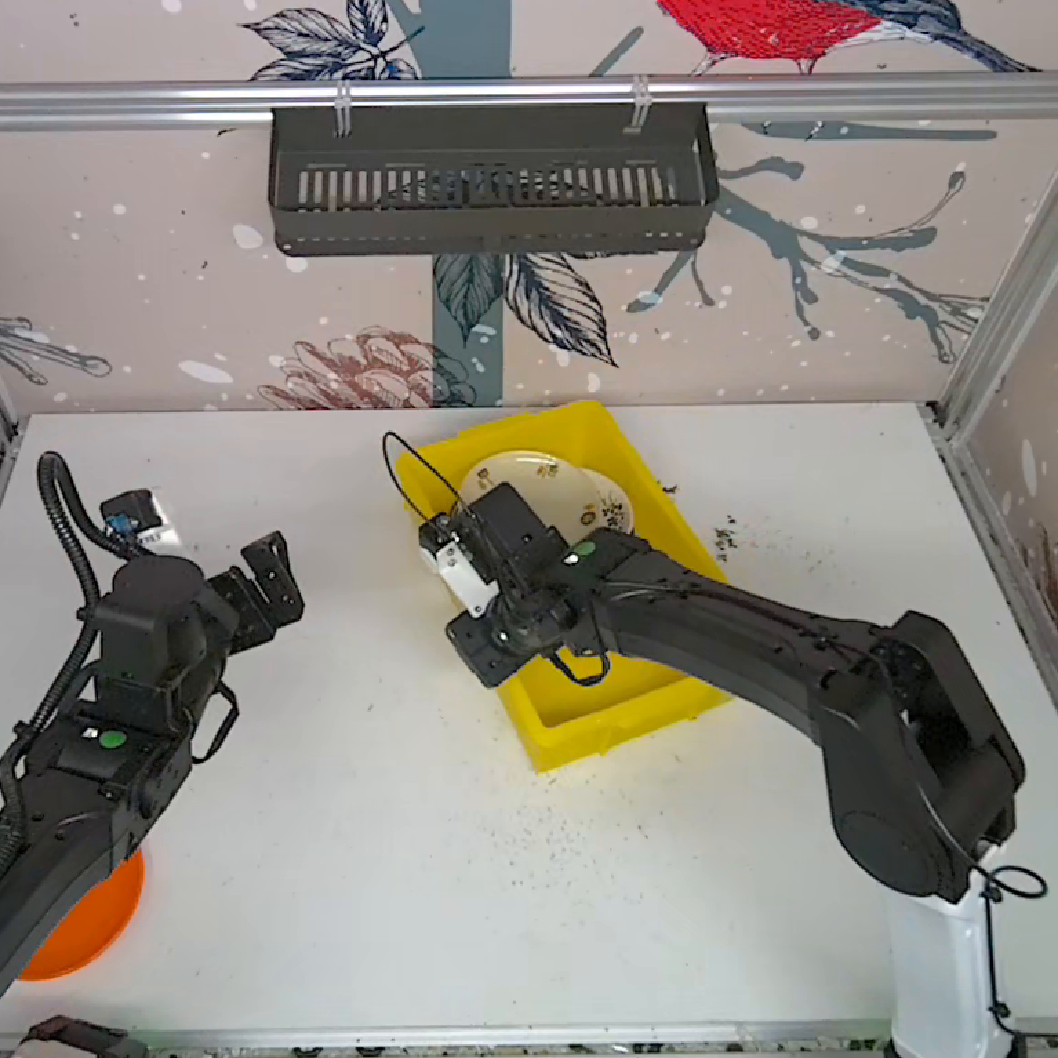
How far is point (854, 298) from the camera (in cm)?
118.0
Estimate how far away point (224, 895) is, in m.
0.87
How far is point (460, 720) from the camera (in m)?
0.98
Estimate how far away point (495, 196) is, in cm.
109.2
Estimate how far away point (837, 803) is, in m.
0.55
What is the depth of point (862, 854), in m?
0.56
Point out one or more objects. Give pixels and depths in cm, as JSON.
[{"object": "black hanging wire basket", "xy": [352, 181], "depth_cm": 96.9}]
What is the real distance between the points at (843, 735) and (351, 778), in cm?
52.8
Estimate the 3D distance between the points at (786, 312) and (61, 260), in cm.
84.4
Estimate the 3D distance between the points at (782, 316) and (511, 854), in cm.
71.2
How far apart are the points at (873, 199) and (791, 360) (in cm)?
22.6
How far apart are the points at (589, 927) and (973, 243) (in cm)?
84.1
